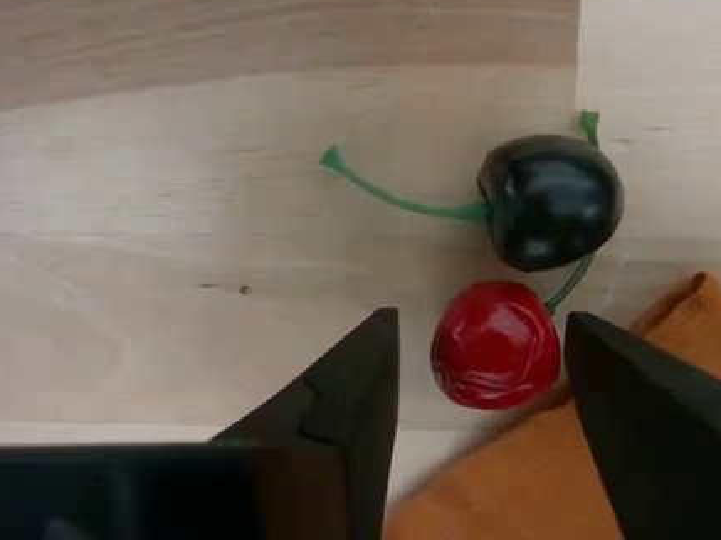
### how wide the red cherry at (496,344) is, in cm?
Approximately 2.4 centimeters.

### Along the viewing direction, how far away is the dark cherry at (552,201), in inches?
That's 3.7 inches.

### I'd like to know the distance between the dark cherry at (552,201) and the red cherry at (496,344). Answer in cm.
Best guess: 2.8 centimeters.

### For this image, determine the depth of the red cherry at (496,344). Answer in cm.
10.0 centimeters.

